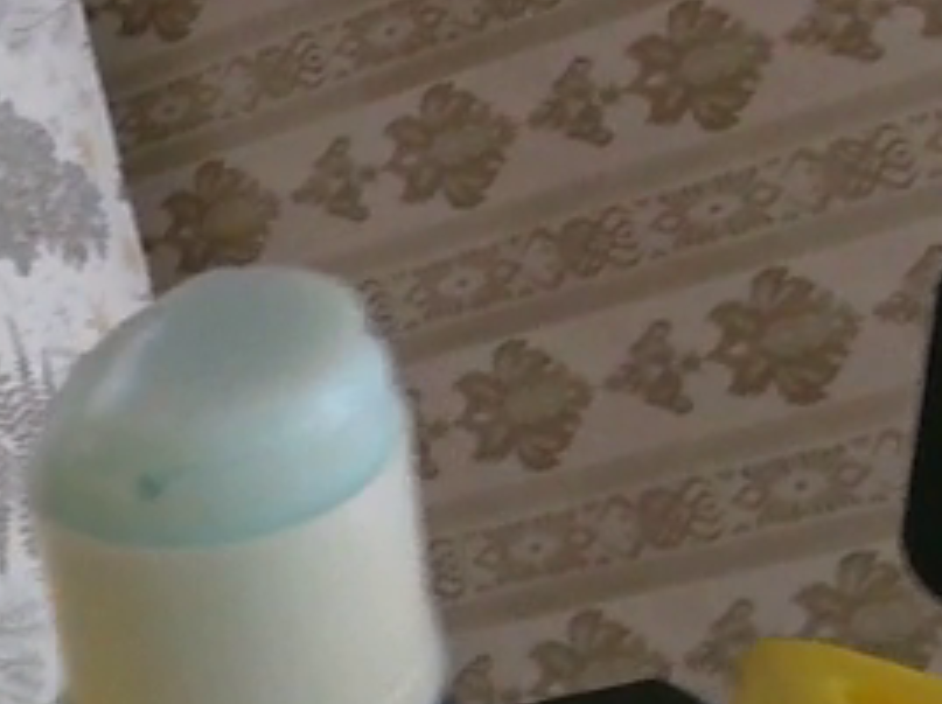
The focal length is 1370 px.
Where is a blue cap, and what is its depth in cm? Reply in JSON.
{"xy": [232, 411], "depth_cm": 7.5}
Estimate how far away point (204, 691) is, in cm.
7.6
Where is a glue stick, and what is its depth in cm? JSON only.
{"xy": [225, 481], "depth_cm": 7.3}
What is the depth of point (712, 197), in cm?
68.1
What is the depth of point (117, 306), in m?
0.663
